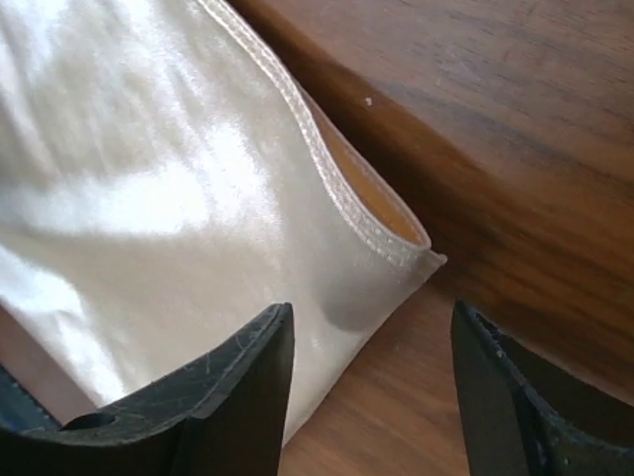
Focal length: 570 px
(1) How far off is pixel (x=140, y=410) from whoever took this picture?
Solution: 8.0 cm.
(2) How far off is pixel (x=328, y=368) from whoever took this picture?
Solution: 19.5 cm.
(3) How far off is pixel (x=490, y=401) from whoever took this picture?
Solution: 9.6 cm.
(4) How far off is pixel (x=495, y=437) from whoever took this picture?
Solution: 9.4 cm.
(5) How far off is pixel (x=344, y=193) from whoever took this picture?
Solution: 14.9 cm.
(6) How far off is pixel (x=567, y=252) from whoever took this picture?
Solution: 13.0 cm.
